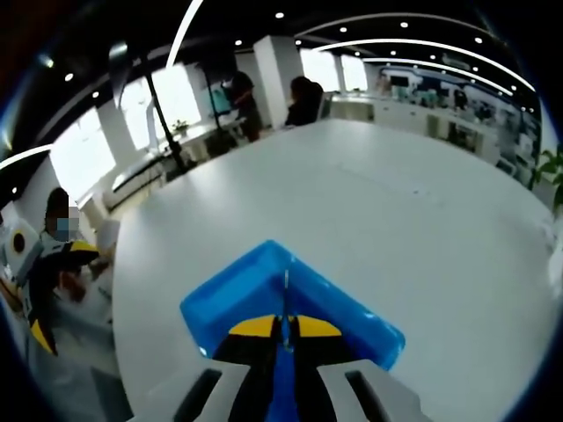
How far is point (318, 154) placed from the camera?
0.523 meters

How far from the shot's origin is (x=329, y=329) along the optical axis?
0.082 meters

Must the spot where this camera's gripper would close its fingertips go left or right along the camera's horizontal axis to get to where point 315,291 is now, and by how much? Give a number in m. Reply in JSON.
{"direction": "right", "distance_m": 0.027}

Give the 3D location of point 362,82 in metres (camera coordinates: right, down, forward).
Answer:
(2.443, -4.420, 4.096)

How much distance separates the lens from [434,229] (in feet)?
0.753

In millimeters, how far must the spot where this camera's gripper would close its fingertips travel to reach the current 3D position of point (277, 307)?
75

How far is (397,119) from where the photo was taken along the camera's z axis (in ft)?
5.570

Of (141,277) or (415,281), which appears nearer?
(415,281)

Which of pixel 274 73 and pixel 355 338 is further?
pixel 274 73

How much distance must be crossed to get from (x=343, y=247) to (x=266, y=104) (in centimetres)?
426.6

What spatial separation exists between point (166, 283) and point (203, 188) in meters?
0.315

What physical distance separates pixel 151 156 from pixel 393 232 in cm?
91.6

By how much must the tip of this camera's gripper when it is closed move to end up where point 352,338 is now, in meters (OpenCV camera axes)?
(0.062, 0.047, 0.022)

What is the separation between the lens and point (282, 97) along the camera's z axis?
2917 mm

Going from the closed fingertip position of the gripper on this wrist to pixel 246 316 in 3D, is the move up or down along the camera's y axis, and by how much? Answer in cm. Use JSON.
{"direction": "down", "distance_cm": 4.1}

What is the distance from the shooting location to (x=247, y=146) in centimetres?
74.0

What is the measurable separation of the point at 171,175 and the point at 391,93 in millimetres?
4887

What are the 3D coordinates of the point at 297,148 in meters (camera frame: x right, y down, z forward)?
(0.048, -0.263, 0.597)

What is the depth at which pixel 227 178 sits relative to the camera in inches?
19.82

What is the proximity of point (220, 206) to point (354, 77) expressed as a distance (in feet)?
19.776

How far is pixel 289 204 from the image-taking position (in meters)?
0.347

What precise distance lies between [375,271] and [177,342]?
0.264 m

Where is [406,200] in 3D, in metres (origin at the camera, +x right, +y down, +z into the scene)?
(0.232, -0.046, 0.294)

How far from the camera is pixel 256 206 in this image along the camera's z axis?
363mm

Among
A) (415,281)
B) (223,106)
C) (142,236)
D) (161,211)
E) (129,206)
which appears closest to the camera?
(415,281)

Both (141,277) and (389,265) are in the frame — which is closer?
(389,265)

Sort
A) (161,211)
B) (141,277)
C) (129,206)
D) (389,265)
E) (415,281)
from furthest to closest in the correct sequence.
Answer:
1. (129,206)
2. (161,211)
3. (141,277)
4. (389,265)
5. (415,281)
